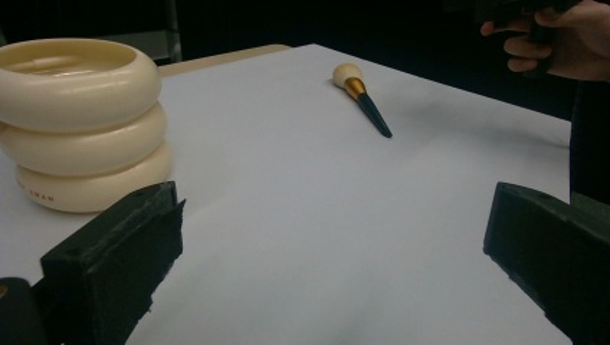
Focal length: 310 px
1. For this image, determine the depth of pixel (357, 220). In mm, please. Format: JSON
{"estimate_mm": 252}
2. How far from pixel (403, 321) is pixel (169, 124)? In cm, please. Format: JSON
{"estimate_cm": 29.4}
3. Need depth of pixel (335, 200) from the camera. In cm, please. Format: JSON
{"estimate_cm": 26.9}
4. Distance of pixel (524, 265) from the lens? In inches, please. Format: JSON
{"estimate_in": 3.0}
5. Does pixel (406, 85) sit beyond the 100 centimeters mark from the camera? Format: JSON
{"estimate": false}
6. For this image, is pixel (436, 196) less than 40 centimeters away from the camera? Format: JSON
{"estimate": true}
